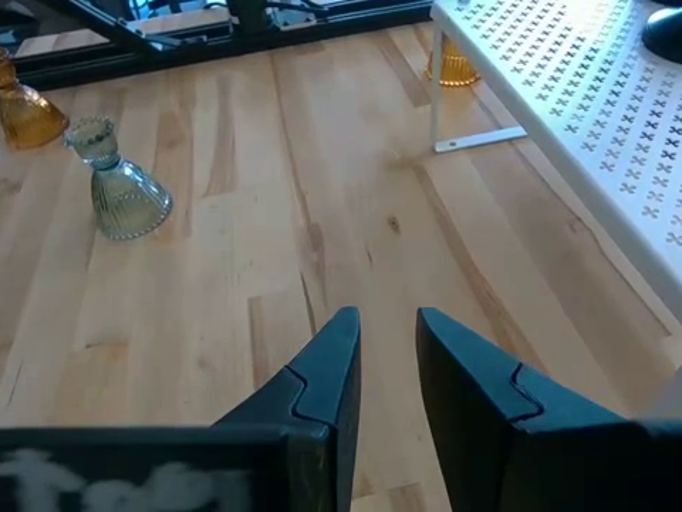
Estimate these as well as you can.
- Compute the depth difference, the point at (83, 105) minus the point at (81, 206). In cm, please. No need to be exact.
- 13 centimetres farther.
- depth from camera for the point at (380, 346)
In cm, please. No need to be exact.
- 32 centimetres or so.
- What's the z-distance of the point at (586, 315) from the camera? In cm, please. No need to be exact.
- The depth is 32 centimetres.
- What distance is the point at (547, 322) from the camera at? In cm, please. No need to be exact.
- Its depth is about 32 centimetres.
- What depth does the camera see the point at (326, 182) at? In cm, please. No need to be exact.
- Its depth is about 44 centimetres.
